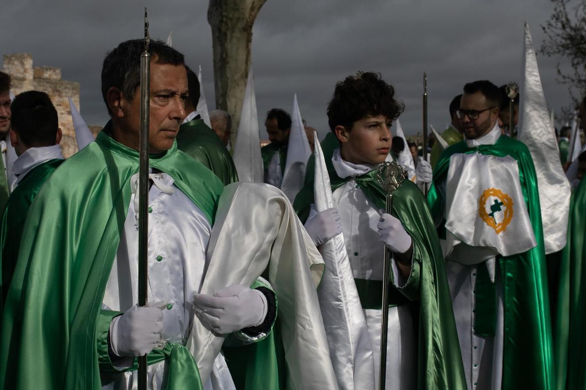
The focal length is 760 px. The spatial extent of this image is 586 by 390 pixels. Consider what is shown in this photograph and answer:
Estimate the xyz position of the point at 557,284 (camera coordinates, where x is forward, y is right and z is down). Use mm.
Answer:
(5482, 1898, 646)

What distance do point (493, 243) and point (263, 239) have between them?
2.55m

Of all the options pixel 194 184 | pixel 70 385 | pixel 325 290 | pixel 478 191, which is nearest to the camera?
pixel 70 385

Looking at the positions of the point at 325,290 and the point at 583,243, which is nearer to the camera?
the point at 325,290

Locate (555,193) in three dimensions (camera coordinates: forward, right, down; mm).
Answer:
(5194, 1775, -9)

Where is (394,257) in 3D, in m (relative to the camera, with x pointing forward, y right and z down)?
(3.42, 0.46, 0.28)

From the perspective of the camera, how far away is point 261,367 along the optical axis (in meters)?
2.58

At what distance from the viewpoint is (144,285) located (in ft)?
7.13

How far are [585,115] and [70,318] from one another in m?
4.54

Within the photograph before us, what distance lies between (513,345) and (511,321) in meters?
0.16

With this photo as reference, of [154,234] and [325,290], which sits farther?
[325,290]

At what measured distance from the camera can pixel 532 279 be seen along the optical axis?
488cm

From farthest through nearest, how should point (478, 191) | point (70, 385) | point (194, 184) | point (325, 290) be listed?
point (478, 191) > point (325, 290) > point (194, 184) > point (70, 385)

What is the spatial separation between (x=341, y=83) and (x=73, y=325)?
187 cm

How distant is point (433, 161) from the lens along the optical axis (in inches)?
350

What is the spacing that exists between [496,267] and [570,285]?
0.85 metres

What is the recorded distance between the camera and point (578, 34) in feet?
49.4

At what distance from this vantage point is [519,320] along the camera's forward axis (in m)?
4.90

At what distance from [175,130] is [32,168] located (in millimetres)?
1407

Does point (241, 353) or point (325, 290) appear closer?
point (241, 353)

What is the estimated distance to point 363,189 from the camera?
11.9 ft

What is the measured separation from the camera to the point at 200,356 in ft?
7.75

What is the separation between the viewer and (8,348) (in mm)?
2378
